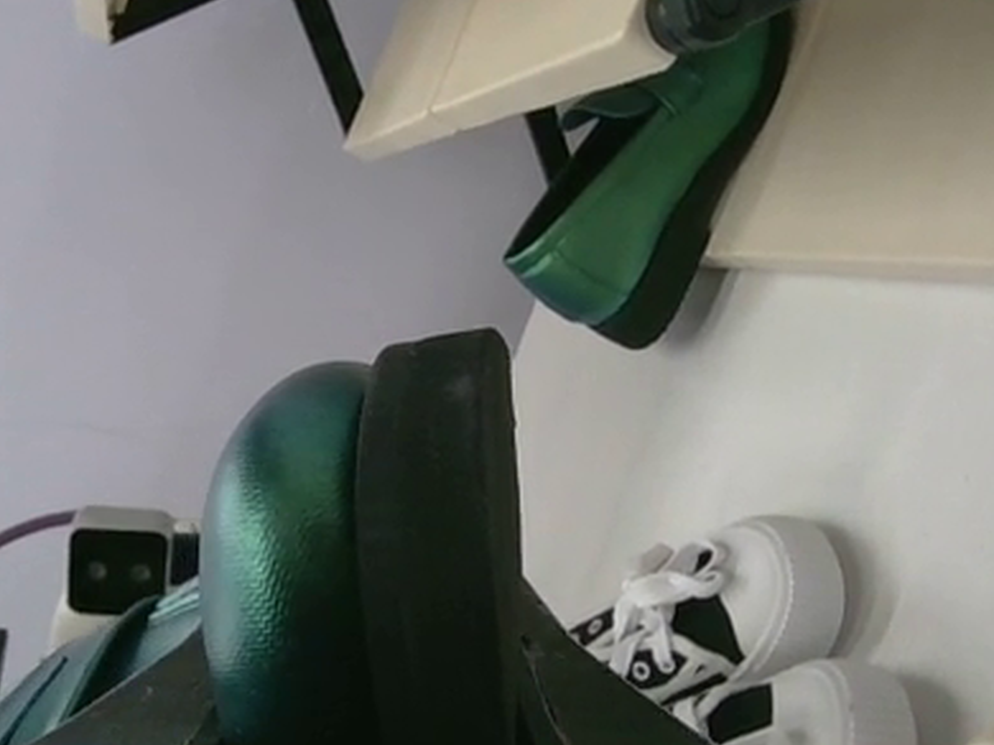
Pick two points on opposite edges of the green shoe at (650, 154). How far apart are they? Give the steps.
Physical size ≈ 11.7 cm
Opposite edges: (566, 115), (725, 190)
Apparent size = √((725 − 566)² + (190 − 115)²) = 176 px
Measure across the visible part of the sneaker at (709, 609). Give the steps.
Physical size ≈ 7.5 cm
Opposite edges: (687, 544), (734, 682)
Apparent size = √((734 − 687)² + (682 − 544)²) = 146 px
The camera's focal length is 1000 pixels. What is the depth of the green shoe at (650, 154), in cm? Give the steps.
Depth = focal length × physical size ÷ apparent size = 1000 × 11.7 ÷ 176 = 66.5 cm
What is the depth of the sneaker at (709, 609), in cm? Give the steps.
Depth = focal length × physical size ÷ apparent size = 1000 × 7.5 ÷ 146 = 51.4 cm
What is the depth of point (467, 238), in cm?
96.6
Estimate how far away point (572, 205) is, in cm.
61.7
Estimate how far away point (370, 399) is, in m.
0.086
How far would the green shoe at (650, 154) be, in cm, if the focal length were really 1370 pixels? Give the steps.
Depth = focal length × physical size ÷ apparent size = 1370 × 11.7 ÷ 176 = 91.1 cm
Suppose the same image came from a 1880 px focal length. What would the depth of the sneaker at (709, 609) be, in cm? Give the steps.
Depth = focal length × physical size ÷ apparent size = 1880 × 7.5 ÷ 146 = 96.6 cm
